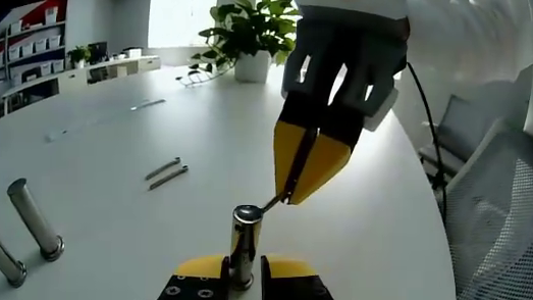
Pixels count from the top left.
Estimate depth: the potted plant seen at x=249, y=35. In centimetres, please. A rough figure will do. Just the number. -> 66
What's the range from the camera to the smooth cylindrical metal pin seen at x=249, y=215, in centimetres? A rough figure will do. Just the number. -> 10
Would a 2.5 centimeters slot accommodate the smooth cylindrical metal pin seen at x=249, y=215 widthwise? Answer yes or no. -> Yes.
Can you measure the potted plant seen at x=249, y=35 to the smooth cylindrical metal pin seen at x=249, y=215, in centimetres? A rough figure will do. Just the number. -> 73
